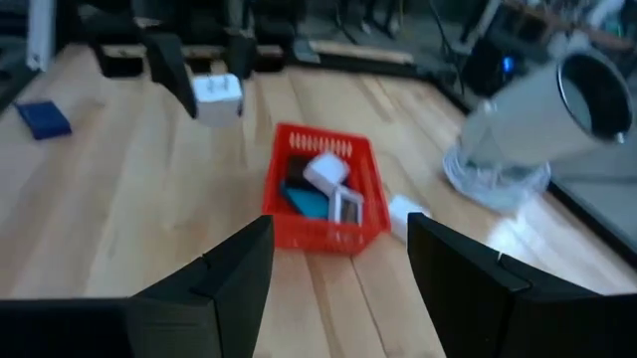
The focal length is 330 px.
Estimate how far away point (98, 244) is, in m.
0.272
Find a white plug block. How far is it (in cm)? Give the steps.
Pixel: (215, 88)
Opposite edges: (197, 102), (242, 97)
Span in pixels = √((242 - 197)² + (102 - 97)²) = 45 px
Real span ≈ 3.7 cm
Distance = focal length × real span / span in pixels = 330 × 3.7 / 45 = 27.1 cm
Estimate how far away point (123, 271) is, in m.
0.258
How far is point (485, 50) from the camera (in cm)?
313.4
